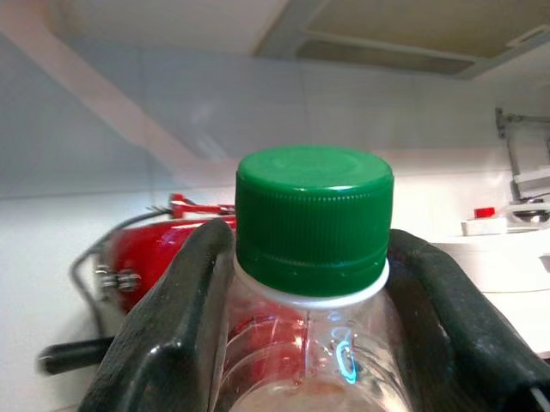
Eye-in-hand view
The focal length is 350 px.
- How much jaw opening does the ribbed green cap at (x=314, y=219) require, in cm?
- 3.0 cm
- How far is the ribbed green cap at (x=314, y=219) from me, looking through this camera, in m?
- Somewhere near 0.059 m.
